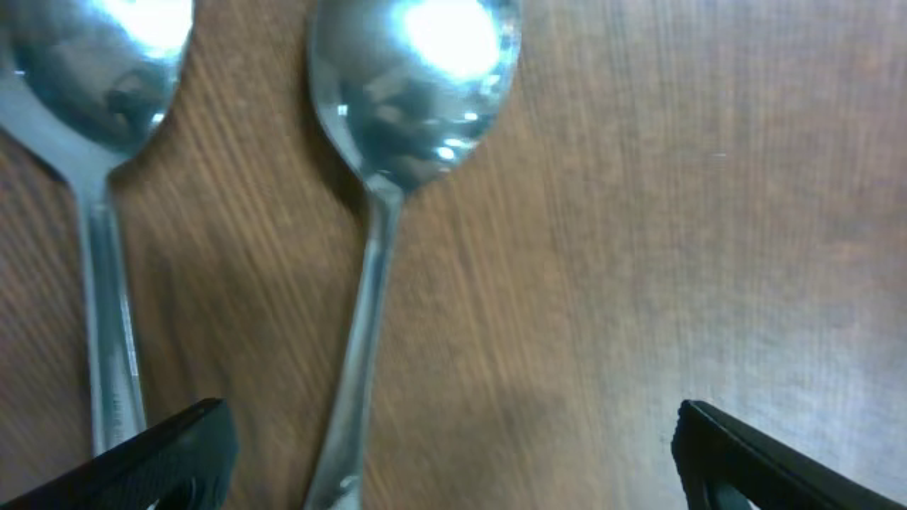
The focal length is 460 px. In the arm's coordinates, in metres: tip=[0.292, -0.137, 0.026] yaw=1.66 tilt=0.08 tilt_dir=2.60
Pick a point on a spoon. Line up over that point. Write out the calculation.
Spoon: at (92, 51)
Spot straight below the gripper: (443, 332)
Gap right in the picture ≈ -0.070 m
Gap up in the picture ≈ 0.072 m
Picture right, in the arm's axes = (cos(yaw), sin(yaw)) = (cos(1.66), sin(1.66)) = (-0.089, 0.996)
Picture up, in the arm's axes = (-sin(yaw), cos(yaw)) = (-0.996, -0.089)
Move = gap right * picture right + gap up * picture up = -0.070 * (-0.089, 0.996) + 0.072 * (-0.996, -0.089) = (-0.065, -0.076) m
Target = tip + move = (0.292, -0.137) + (-0.065, -0.076) = (0.227, -0.213) m
Length of the move = sqrt((-0.065)^2 + (-0.076)^2) = 0.100 m
Lined up before moving (within 0.02 m)? 0.100 >= 0.02, so no
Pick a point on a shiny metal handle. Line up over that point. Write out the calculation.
Shiny metal handle: at (118, 410)
Spot straight below the gripper: (443, 332)
Gap right in the picture ≈ -0.093 m
Gap up in the picture ≈ -0.024 m
Picture right, in the arm's axes = (cos(yaw), sin(yaw)) = (cos(1.66), sin(1.66)) = (-0.089, 0.996)
Picture up, in the arm's axes = (-sin(yaw), cos(yaw)) = (-0.996, -0.089)
Move = gap right * picture right + gap up * picture up = -0.093 * (-0.089, 0.996) + (-0.024) * (-0.996, -0.089) = (0.032, -0.090) m
Target = tip + move = (0.292, -0.137) + (0.032, -0.090) = (0.324, -0.227) m
Length of the move = sqrt(0.032^2 + (-0.090)^2) = 0.096 m
Lined up before moving (within 0.02 m)? 0.096 >= 0.02, so no
